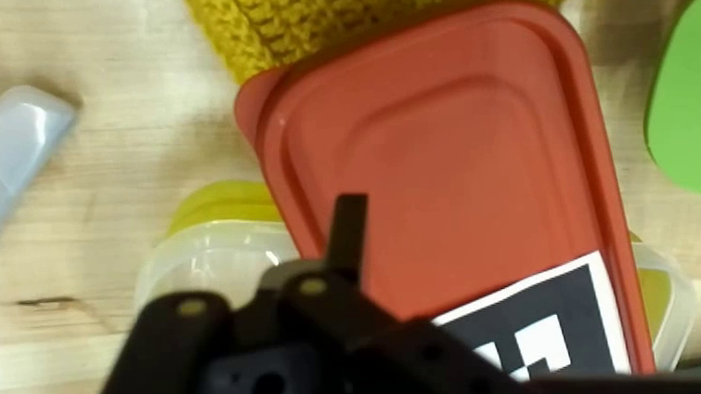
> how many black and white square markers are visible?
There is one.
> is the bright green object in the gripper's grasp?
No, it's off to the right edge.
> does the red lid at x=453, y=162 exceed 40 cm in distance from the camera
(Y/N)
N
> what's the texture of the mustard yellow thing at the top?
Knitted or crocheted, chunky stitches
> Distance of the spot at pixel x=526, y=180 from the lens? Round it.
24 cm
